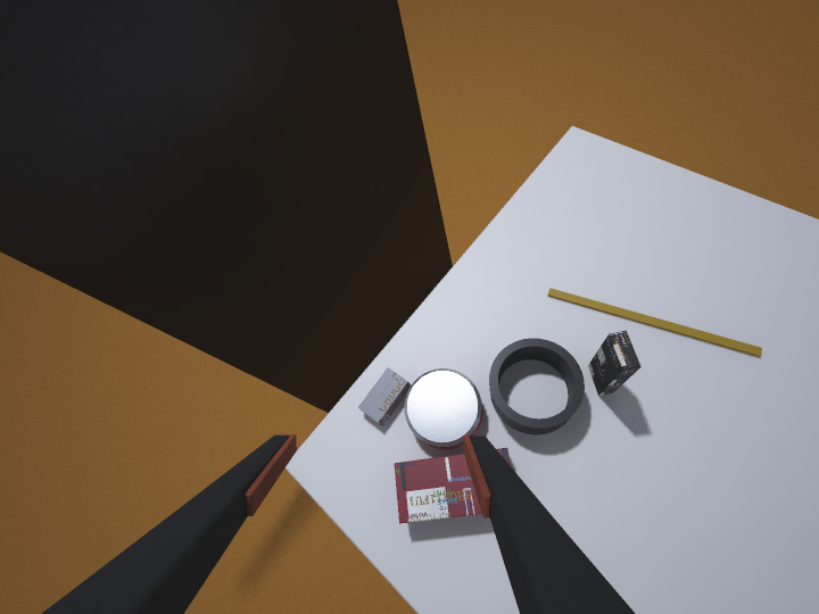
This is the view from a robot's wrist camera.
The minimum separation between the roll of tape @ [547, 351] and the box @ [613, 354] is 0.8 in.
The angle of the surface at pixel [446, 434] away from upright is 90°.
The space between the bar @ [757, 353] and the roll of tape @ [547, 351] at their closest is 2.9 in.
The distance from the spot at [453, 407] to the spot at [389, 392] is 3.1 in.
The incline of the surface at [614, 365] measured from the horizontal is 89°.
